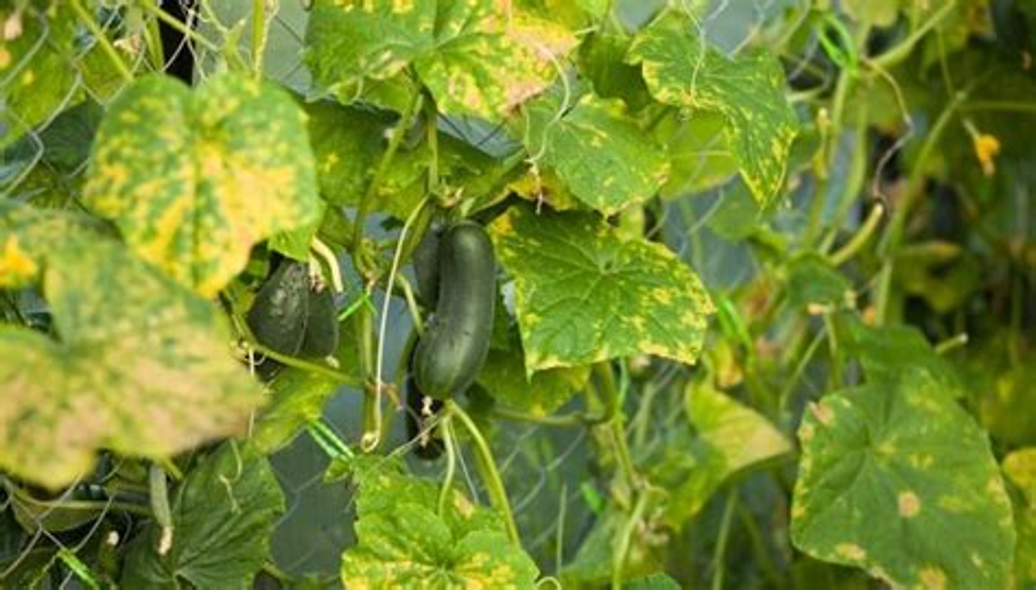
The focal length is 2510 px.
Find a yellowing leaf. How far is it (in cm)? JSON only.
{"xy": [202, 173], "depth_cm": 134.9}
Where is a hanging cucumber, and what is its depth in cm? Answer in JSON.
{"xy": [457, 313], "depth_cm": 163.9}
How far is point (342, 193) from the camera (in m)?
1.611
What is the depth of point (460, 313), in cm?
163.9
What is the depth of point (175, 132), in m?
1.357
